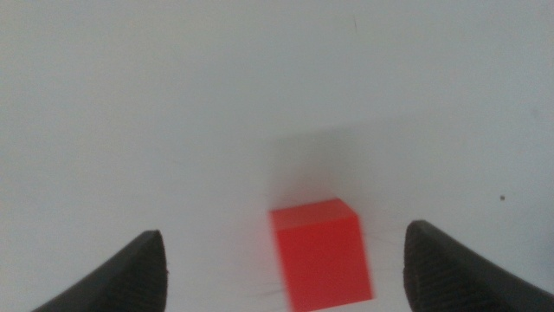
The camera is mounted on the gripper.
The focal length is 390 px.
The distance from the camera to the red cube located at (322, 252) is 0.201m.
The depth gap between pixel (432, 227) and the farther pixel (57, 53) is 0.129m.
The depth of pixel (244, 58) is 0.249m.
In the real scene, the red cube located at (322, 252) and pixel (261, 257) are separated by 0.069m, point to point.
